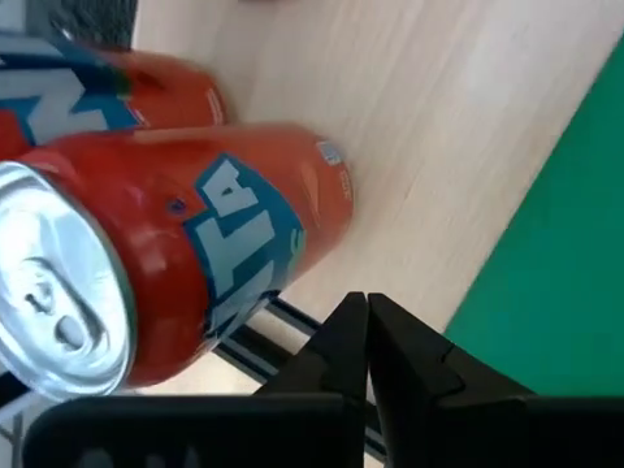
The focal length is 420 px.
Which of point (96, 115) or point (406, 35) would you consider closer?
point (96, 115)

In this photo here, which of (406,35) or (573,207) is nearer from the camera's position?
(406,35)

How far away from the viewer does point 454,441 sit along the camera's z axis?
0.164 ft

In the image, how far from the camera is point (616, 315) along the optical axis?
193 mm

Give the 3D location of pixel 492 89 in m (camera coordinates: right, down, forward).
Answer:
(0.066, -0.053, 0.152)

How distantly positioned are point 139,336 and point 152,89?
0.097 m

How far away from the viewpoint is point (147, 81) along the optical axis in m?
0.150

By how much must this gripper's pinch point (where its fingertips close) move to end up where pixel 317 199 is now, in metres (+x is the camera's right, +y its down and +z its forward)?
(-0.011, -0.032, 0.041)

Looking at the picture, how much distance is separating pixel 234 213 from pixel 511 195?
4.26 inches

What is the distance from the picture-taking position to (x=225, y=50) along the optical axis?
0.624ft

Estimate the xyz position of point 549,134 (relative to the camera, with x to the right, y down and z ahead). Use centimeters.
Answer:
(8.5, -3.6, 14.8)

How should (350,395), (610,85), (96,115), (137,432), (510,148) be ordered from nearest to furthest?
(137,432)
(350,395)
(96,115)
(510,148)
(610,85)

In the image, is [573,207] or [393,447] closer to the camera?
[393,447]

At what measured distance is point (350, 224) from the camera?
0.603ft

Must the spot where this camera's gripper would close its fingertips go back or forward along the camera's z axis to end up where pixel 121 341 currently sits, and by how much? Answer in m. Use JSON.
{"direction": "back", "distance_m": 0.021}

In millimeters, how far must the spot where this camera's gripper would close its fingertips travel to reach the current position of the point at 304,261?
40

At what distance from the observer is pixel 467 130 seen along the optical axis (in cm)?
15.9

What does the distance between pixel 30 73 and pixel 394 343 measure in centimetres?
11.2

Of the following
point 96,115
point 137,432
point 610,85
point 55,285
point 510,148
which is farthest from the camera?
point 610,85

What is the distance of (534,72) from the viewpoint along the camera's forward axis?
0.477ft

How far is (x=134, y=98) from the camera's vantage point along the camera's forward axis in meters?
0.140

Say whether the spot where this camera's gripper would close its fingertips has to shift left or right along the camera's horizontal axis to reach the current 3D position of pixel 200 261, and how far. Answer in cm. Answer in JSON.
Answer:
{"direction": "left", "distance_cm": 3.9}

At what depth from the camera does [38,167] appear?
0.087m

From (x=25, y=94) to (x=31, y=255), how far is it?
43 millimetres

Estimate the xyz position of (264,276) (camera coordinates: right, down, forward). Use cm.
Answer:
(-1.3, 1.2, 11.9)

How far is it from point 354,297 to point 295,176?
0.173 ft

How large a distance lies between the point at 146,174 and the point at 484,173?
12.2cm
